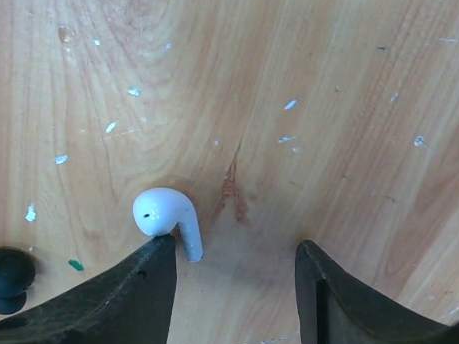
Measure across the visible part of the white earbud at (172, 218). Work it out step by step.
Real size ≈ 2.4 cm
Edge pixels: (137, 197), (200, 235)
Size in pixels = sqrt((200 - 137)^2 + (235 - 197)^2) = 74 px
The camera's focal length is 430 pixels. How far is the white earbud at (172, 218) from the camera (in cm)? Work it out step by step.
Depth = focal length * real size / size in pixels = 430 * 2.4 / 74 = 13.9 cm
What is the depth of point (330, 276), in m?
0.104
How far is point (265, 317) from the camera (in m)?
0.169
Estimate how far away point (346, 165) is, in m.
0.133
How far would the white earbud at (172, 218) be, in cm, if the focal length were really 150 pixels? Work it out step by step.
Depth = focal length * real size / size in pixels = 150 * 2.4 / 74 = 4.9 cm
